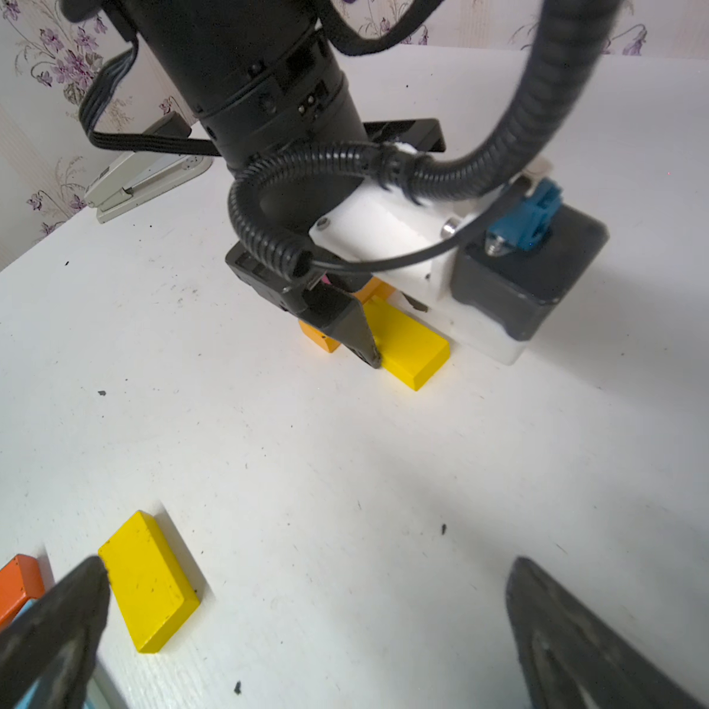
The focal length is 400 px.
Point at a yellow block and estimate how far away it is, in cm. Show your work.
Location: (155, 597)
Opposite edges: (117, 531), (172, 634)
Size in the image = sqrt((172 - 117)^2 + (634 - 531)^2) = 117 px
Physical size ≈ 6.0 cm
Depth = focal length * physical size / size in the image = 400 * 6.0 / 117 = 20.5 cm
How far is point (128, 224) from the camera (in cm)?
45.8
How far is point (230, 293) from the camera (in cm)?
33.3
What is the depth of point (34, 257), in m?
0.489
